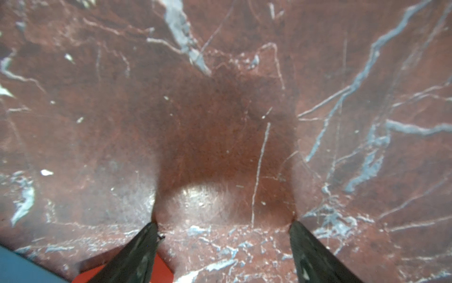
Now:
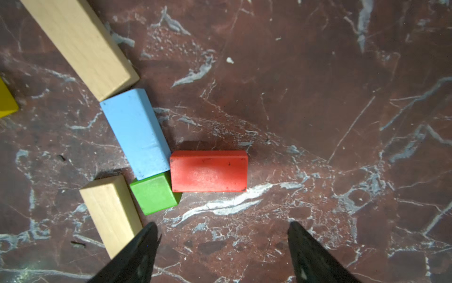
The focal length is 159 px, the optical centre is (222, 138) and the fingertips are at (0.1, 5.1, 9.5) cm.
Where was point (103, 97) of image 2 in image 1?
out of view
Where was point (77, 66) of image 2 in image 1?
out of view
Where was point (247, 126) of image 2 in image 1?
[123, 229]
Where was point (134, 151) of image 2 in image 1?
out of view
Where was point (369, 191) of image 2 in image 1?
[334, 235]
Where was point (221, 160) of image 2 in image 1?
out of view
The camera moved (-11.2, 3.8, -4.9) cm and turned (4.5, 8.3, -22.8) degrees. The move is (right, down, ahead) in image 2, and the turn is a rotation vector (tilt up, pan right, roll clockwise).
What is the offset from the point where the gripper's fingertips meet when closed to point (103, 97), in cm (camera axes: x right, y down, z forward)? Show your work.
Match in image 1: out of view, so can't triangulate
Estimated depth ~ 11.1 cm
Right of the camera ~ -8.3 cm
Down from the camera ~ -2.7 cm
Offset = (right, down, depth) - fingertips = (-8.3, -2.7, 11.1) - (0.1, 5.1, 9.5) = (-8.4, -7.8, 1.6) cm
Would closing now pinch that exact spot? no
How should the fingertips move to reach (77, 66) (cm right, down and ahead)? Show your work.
Match in image 1: out of view, so can't triangulate
Estimated depth ~ 10.5 cm
Right of the camera ~ -9.6 cm
Down from the camera ~ -4.5 cm
Offset = (right, down, depth) - fingertips = (-9.6, -4.5, 10.5) - (0.1, 5.1, 9.5) = (-9.7, -9.6, 1.0) cm
Would closing now pinch that exact spot? no
